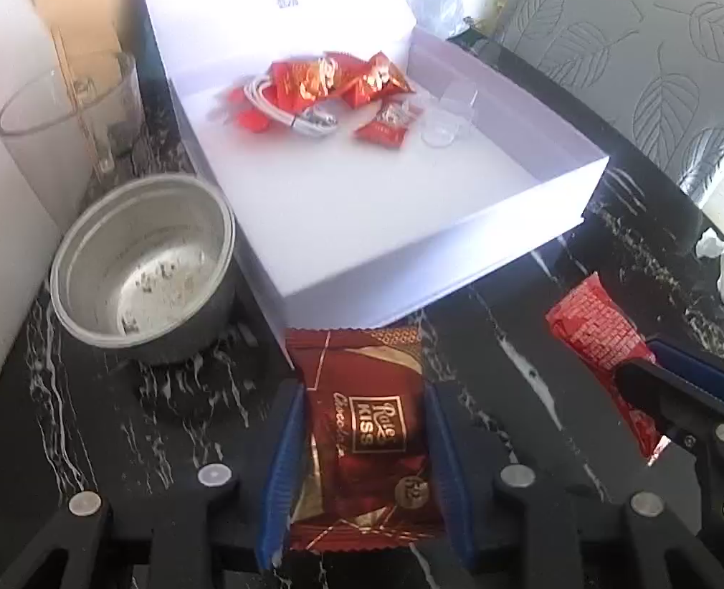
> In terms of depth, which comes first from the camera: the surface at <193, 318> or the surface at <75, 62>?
The surface at <193, 318>.
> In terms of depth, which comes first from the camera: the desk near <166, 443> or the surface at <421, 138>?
The desk near <166, 443>.
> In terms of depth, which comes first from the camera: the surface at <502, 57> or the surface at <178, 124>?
The surface at <178, 124>.
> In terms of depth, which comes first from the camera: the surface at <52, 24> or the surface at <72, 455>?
The surface at <72, 455>.
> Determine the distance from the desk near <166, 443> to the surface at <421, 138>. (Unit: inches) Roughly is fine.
11 inches.
